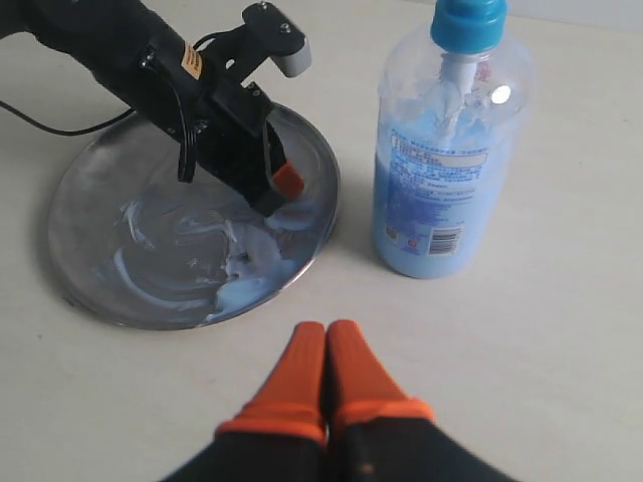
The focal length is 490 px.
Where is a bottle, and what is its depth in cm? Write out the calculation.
Pixel: (442, 182)
Edge pixels: (377, 135), (514, 142)
Span in the image = sqrt((514 - 377)**2 + (142 - 135)**2) = 137 px
True span ~ 8.0 cm
Distance from the camera = focal length * true span / span in the image = 490 * 8.0 / 137 = 28.6 cm
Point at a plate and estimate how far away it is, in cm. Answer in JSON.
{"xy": [90, 202], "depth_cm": 46.6}
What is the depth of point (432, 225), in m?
0.336
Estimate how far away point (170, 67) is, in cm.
33.1
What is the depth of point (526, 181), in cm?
45.2
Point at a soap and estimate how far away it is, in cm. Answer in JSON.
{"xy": [251, 286], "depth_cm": 40.7}
